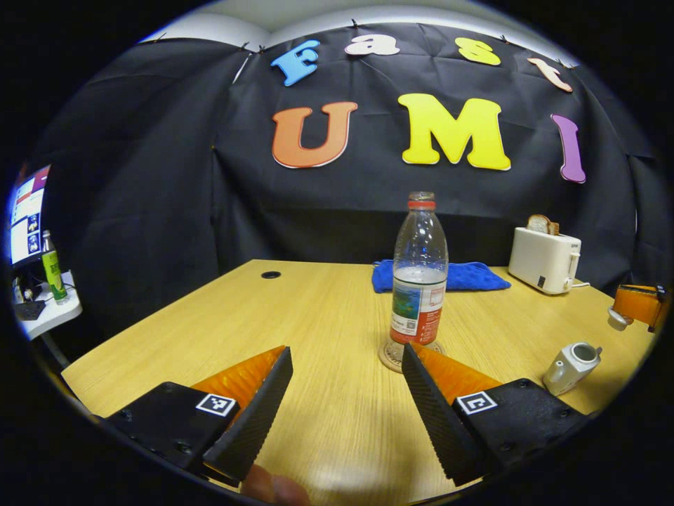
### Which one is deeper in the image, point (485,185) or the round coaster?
Point (485,185)

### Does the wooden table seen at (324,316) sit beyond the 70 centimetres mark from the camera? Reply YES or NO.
NO

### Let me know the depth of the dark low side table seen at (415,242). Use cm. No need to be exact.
I can't tell, because I don't see any dark low side table.

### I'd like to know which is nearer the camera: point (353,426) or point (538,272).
Point (353,426)

